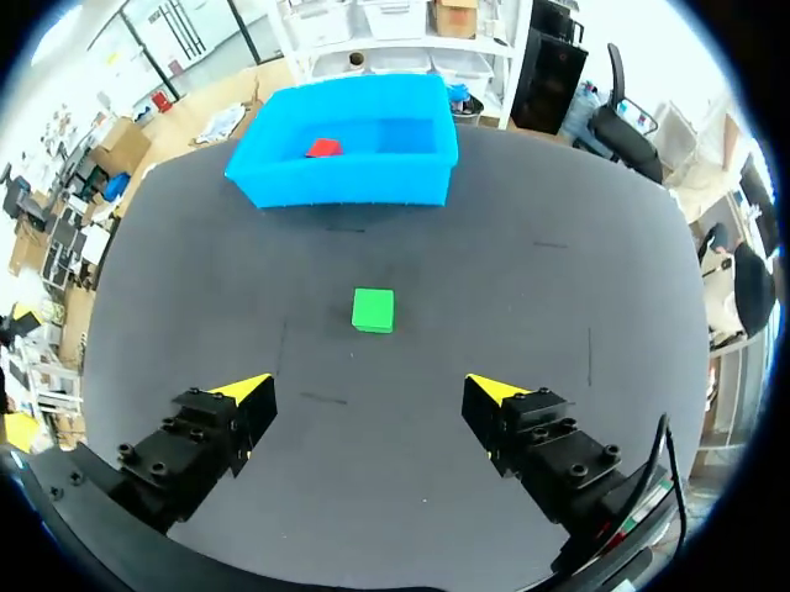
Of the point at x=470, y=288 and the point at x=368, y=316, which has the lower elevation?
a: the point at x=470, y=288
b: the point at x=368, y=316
a: the point at x=470, y=288
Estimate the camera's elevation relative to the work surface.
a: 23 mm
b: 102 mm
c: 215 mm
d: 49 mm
c: 215 mm
